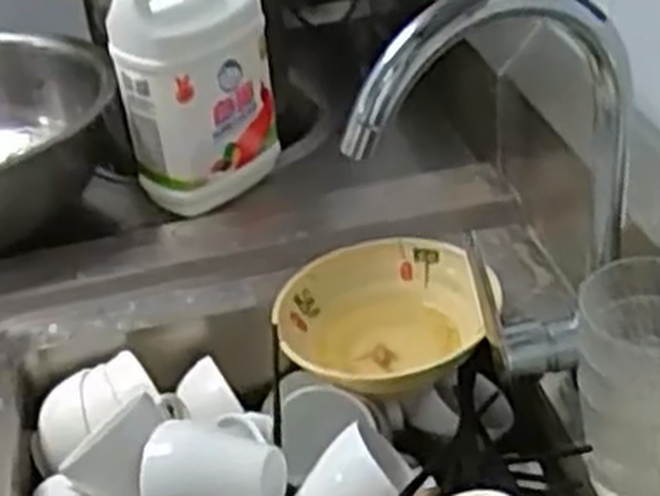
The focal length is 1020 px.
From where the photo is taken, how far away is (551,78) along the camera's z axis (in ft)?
2.981

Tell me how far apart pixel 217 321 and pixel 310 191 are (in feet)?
0.684

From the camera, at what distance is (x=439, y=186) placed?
3.291 feet

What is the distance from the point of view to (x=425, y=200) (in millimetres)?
986

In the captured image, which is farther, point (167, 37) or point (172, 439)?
point (167, 37)

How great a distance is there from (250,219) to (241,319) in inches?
5.95

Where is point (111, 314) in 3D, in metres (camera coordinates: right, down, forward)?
(-0.190, 0.059, 0.904)

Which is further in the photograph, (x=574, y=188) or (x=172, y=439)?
(x=574, y=188)

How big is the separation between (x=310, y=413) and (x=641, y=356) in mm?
318

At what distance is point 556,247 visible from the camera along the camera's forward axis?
1.003 meters

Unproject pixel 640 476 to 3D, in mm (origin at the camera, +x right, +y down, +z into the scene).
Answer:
(195, 143, 625)

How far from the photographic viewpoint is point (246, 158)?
1.034 meters

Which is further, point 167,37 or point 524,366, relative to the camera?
point 167,37

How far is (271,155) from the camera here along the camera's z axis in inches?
41.99

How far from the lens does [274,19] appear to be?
4.700 ft

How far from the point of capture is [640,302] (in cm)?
64.6

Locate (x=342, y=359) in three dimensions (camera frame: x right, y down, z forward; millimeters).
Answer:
(11, 95, 863)

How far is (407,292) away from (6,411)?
0.350m

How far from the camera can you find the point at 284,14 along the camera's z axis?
1.428 meters

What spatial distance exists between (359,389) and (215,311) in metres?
0.189

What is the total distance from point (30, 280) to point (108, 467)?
0.259 metres
